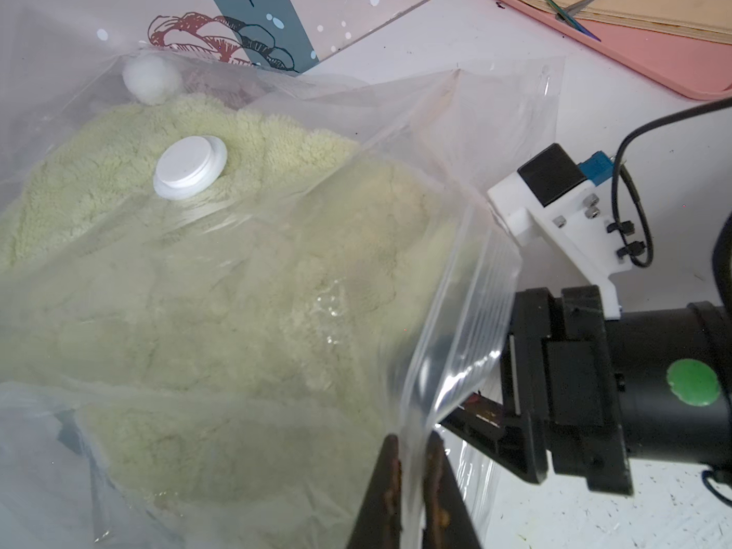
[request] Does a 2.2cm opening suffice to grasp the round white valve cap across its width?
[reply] Nope.
